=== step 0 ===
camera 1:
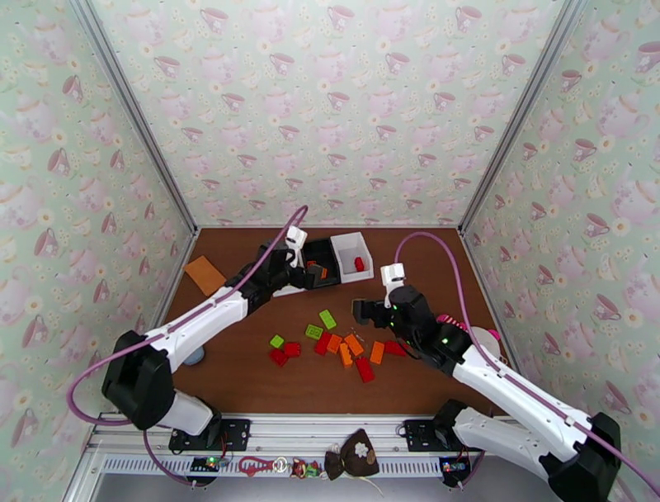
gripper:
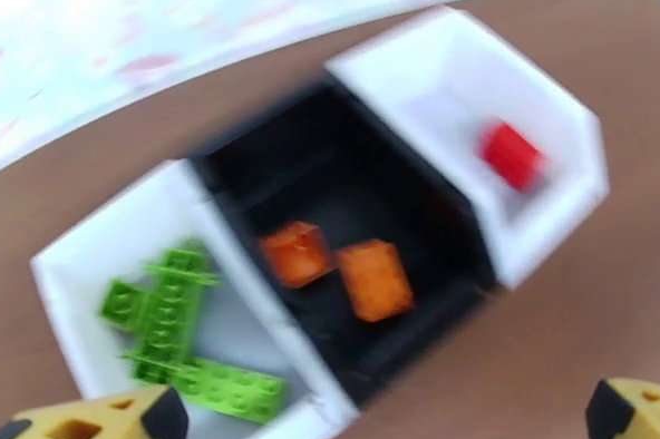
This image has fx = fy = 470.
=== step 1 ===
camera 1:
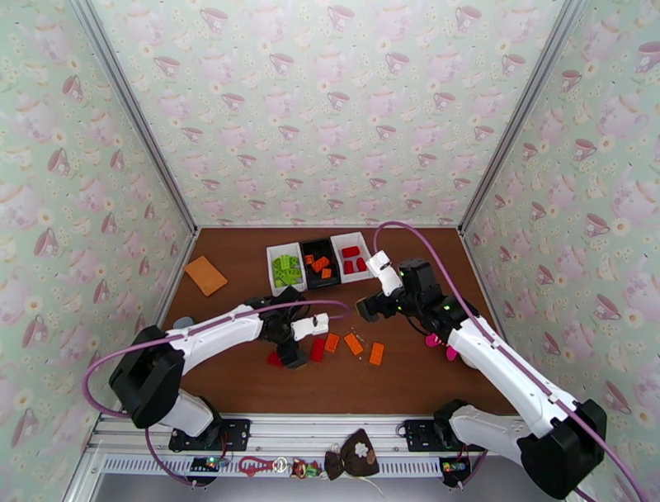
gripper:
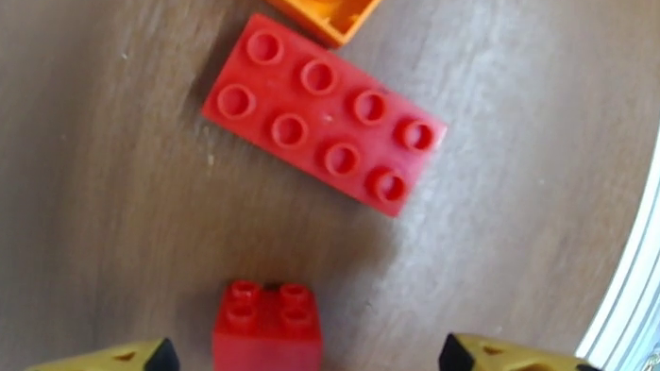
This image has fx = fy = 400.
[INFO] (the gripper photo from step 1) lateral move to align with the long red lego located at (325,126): right 0.5 centimeters
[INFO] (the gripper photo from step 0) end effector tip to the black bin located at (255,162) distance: 24.3 centimeters
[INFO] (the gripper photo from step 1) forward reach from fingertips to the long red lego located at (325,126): 4.0 centimeters
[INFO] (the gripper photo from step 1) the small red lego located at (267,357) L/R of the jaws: left
